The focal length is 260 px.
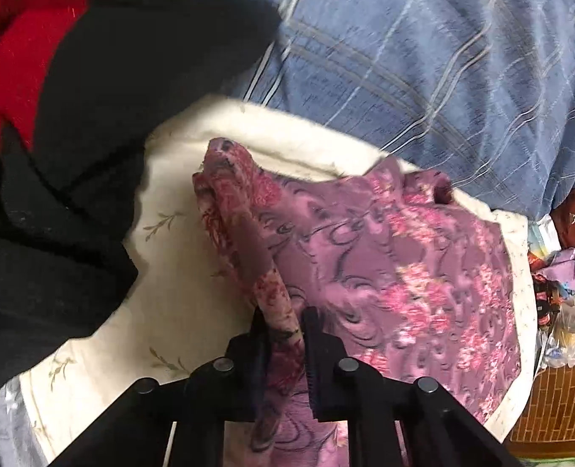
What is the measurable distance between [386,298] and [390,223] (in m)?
0.06

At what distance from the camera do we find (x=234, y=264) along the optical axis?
108mm

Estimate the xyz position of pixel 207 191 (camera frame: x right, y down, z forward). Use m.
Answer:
(-0.037, -0.019, 0.114)

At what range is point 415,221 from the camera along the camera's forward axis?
203mm

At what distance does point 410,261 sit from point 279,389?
13.8 cm

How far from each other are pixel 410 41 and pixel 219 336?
0.26 meters

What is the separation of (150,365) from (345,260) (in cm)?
12.8

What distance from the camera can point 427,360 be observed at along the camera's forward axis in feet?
0.51

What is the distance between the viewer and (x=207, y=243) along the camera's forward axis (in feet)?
0.46

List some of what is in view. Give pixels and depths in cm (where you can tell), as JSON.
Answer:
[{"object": "blue striped quilt", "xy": [446, 77]}, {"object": "cream blanket", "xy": [172, 233], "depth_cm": 13.3}, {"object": "wooden cabinet", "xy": [560, 398]}]

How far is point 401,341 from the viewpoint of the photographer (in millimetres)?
150

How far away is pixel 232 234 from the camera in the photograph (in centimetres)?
10.2

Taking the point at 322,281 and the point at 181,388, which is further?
the point at 322,281

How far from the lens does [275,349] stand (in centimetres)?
9.3

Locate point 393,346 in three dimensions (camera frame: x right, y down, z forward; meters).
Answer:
(0.068, 0.071, 0.145)

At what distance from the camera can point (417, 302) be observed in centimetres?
17.0

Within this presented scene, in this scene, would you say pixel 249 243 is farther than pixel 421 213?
No
